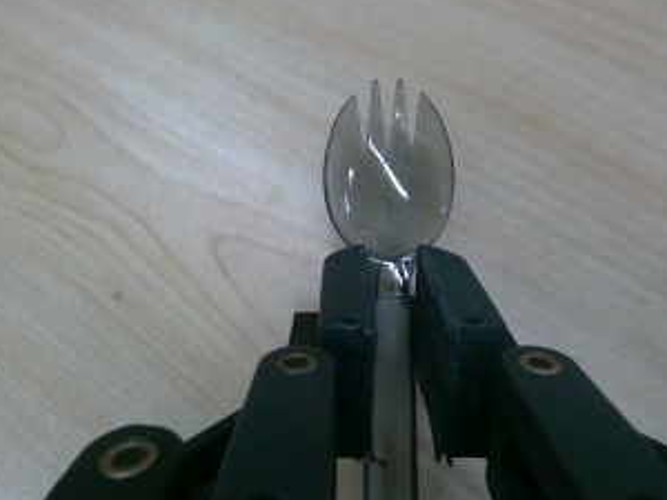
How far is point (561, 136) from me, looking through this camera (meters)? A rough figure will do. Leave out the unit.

0.13

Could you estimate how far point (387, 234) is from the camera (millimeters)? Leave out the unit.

99

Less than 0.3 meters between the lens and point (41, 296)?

Yep

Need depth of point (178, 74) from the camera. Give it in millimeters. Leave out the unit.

143

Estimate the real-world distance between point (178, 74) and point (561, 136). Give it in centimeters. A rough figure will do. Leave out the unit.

11

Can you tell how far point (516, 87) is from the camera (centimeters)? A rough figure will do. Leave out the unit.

14

